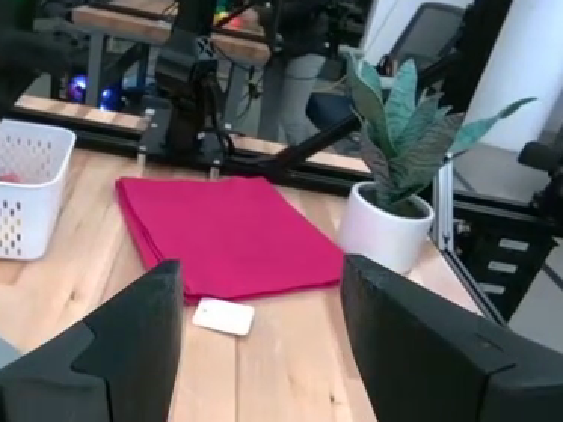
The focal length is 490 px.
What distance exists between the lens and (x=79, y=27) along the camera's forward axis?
1.78 meters

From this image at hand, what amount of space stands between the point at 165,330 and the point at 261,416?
0.30m

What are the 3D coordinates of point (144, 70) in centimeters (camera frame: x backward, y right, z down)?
(-294.7, -86.1, -88.4)

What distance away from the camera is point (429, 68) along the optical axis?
68.3 centimetres

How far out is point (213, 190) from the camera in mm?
640

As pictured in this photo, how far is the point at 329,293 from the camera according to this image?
1.716 ft

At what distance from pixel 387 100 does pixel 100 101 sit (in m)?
1.70

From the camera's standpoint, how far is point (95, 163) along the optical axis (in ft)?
2.12

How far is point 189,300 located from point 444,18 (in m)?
3.22

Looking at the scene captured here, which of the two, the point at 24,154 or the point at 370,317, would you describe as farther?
the point at 24,154

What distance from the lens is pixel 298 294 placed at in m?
0.51

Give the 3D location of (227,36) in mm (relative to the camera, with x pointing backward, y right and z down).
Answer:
(-1917, -219, -696)

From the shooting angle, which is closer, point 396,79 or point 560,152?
point 396,79

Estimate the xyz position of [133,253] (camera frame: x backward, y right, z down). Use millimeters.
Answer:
(-491, -153, 45)

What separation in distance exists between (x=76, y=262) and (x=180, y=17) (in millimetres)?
353

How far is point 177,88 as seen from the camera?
0.65 metres

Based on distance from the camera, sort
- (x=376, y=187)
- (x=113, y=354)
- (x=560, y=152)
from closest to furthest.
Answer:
(x=113, y=354) → (x=376, y=187) → (x=560, y=152)

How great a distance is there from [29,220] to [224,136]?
372 millimetres

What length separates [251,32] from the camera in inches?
79.78

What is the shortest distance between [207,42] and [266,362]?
0.42 m

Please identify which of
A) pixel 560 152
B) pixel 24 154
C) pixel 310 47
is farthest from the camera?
pixel 310 47

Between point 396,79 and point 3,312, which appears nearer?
point 3,312

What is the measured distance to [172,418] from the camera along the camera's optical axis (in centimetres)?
33.6
